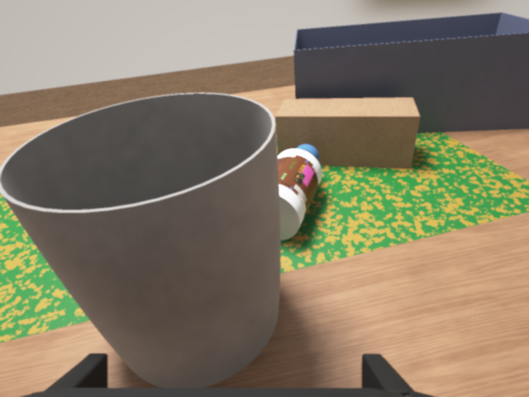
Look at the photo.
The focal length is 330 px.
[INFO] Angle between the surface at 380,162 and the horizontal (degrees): 90
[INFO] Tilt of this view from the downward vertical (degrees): 56
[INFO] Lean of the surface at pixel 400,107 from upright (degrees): 90
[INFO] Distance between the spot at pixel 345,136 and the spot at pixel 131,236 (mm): 320
